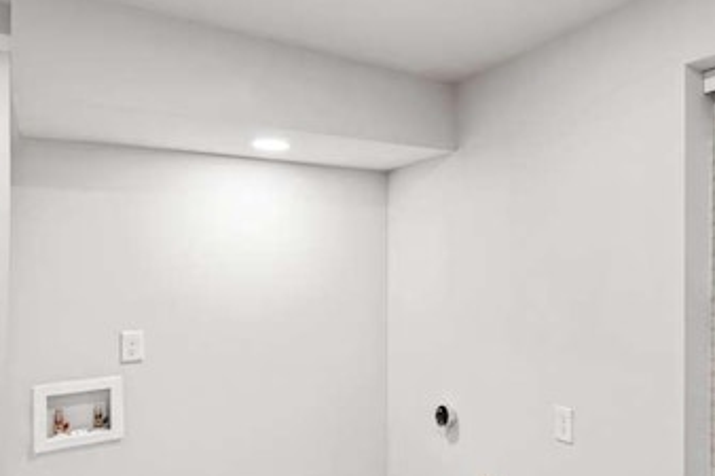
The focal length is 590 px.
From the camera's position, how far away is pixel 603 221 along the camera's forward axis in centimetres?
195

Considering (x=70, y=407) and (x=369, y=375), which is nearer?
(x=70, y=407)

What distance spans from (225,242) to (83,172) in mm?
632

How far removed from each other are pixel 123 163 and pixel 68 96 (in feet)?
2.16

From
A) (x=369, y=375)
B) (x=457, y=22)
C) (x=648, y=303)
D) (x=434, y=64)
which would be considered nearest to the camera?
(x=648, y=303)

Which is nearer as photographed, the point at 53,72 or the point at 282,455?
the point at 53,72

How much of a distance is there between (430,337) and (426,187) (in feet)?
2.48

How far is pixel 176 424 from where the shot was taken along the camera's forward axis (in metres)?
2.75

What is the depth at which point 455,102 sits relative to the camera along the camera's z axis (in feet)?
9.10

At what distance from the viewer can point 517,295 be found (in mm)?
2337

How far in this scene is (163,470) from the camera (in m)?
2.71

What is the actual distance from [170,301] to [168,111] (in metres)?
0.94

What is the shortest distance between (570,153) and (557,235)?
0.31 m

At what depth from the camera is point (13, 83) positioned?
1.99 meters

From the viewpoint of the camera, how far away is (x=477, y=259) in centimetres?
258

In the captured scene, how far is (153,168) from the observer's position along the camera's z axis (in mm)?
2736

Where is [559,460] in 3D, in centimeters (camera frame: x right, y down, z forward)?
(77, 84, 210)

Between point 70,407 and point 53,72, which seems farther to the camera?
point 70,407

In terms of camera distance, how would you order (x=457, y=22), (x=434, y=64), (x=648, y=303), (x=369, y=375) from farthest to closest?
(x=369, y=375) → (x=434, y=64) → (x=457, y=22) → (x=648, y=303)

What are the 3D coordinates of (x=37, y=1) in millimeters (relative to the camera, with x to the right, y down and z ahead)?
(-967, -724, 2020)

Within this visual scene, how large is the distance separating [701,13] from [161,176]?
7.21ft

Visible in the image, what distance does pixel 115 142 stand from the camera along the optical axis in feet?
8.59

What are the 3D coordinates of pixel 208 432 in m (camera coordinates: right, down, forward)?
(-0.67, 0.91, 2.81)
